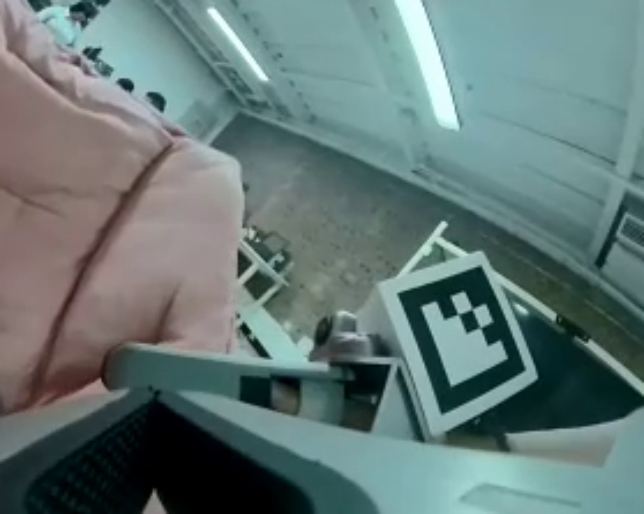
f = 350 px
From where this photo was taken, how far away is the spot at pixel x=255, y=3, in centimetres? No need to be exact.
approximately 363cm
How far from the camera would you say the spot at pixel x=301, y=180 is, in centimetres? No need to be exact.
approximately 507cm
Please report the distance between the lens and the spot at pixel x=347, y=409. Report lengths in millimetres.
approximately 160mm
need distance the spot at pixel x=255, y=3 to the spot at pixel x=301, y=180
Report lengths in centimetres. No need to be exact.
approximately 246cm
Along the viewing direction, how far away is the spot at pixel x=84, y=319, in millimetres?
approximately 322mm
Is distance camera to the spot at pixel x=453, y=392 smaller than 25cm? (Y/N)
Y
